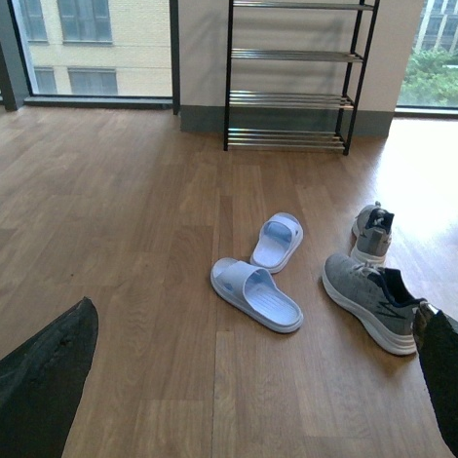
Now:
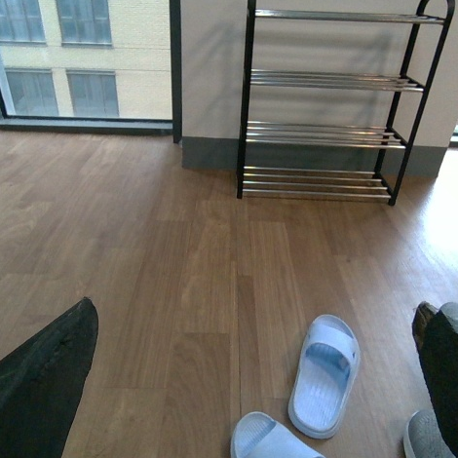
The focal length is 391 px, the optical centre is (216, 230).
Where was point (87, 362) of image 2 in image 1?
on the gripper
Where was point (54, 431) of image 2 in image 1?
on the gripper
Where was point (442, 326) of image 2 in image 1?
on the gripper
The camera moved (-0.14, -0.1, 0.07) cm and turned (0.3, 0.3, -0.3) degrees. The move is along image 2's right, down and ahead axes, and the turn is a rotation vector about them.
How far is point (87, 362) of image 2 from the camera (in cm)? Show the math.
Match in image 1: it moves with the camera, so can't triangulate
Depth by eye ≈ 9.3 cm
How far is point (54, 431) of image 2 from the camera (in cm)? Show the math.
Match in image 1: it moves with the camera, so can't triangulate
Depth by eye ≈ 8.0 cm
